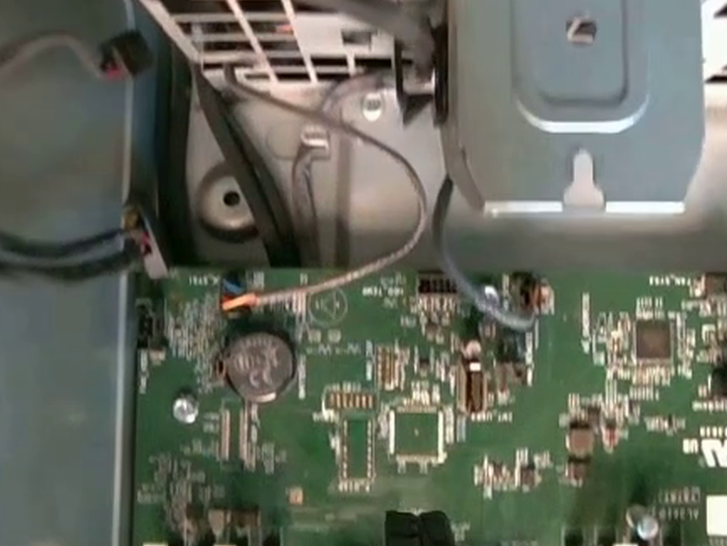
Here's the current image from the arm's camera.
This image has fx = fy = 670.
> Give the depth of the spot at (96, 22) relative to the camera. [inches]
7.2 in.
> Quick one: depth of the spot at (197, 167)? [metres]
0.228 m.
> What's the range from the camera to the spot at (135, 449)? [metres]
0.210 m.
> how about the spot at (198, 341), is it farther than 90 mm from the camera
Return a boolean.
True
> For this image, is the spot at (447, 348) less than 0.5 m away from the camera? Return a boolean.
True
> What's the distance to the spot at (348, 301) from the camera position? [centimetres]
21.0 cm.
